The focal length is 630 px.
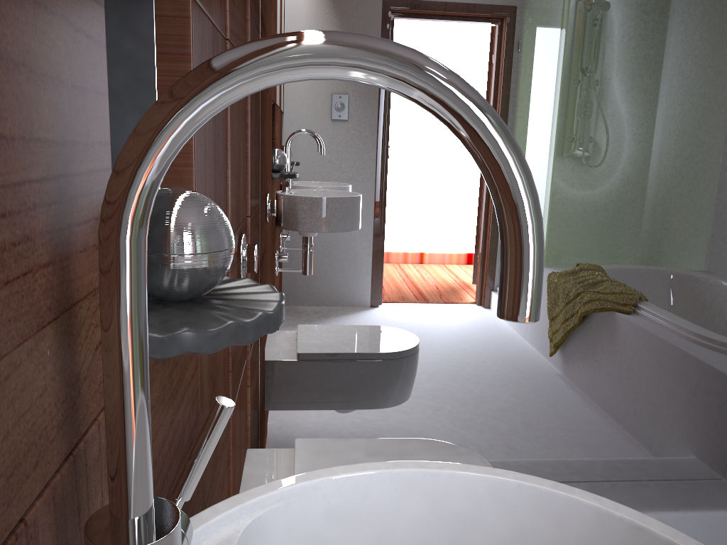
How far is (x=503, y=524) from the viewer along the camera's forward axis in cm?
50

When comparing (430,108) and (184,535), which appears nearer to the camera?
(430,108)

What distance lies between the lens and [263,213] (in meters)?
1.66

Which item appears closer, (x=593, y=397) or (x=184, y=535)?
(x=184, y=535)

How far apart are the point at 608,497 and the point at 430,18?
1.44m

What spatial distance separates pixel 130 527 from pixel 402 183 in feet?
4.78

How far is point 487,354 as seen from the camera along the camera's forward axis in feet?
5.90

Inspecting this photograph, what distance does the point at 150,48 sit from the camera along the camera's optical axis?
0.69m

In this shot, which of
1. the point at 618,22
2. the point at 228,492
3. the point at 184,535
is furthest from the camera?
the point at 618,22

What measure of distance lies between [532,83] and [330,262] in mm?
710

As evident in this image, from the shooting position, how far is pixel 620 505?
1.53ft

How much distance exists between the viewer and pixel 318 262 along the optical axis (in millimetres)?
1697

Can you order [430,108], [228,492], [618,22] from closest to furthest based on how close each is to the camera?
1. [430,108]
2. [228,492]
3. [618,22]

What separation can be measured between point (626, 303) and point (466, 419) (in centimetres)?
57

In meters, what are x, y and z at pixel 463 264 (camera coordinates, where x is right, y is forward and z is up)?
(0.28, 1.74, 0.02)

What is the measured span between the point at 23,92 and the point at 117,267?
94mm

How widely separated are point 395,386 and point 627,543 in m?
1.35

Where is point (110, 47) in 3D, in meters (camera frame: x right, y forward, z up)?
(-0.28, 0.68, 0.24)

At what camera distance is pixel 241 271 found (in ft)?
3.87

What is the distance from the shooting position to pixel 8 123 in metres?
0.26

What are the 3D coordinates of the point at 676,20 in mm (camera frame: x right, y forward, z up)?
(823, 1654, 661)

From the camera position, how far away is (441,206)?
5.57 feet
